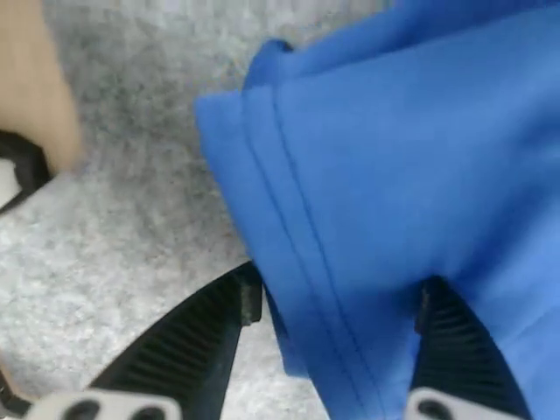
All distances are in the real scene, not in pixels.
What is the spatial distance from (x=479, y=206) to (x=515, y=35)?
43 millimetres

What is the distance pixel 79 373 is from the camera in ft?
0.545

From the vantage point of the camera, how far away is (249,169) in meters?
0.106

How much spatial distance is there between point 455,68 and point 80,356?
167 mm

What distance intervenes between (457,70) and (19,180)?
12.0 centimetres

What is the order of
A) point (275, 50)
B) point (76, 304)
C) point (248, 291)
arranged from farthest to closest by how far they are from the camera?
point (76, 304)
point (248, 291)
point (275, 50)

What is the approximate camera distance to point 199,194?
108 millimetres

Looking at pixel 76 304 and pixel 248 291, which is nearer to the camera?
pixel 248 291

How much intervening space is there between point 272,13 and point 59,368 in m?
0.166

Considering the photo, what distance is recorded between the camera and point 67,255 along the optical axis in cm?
12.9

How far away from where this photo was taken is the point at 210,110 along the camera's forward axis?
0.317ft

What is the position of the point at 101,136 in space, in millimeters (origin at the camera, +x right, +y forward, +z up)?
(-48, 103, 19)

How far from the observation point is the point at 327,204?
0.361 feet

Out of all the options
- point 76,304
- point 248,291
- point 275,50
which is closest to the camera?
point 275,50

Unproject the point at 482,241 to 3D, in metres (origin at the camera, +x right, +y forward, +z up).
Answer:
(0.055, 0.113, -0.009)

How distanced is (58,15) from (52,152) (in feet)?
0.124

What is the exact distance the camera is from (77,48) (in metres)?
0.088

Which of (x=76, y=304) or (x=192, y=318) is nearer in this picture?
(x=192, y=318)

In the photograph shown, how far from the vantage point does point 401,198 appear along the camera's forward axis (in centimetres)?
11.0

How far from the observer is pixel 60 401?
71 mm

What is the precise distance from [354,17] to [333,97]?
19mm

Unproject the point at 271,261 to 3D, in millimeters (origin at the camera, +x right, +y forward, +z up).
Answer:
(-5, 115, -15)
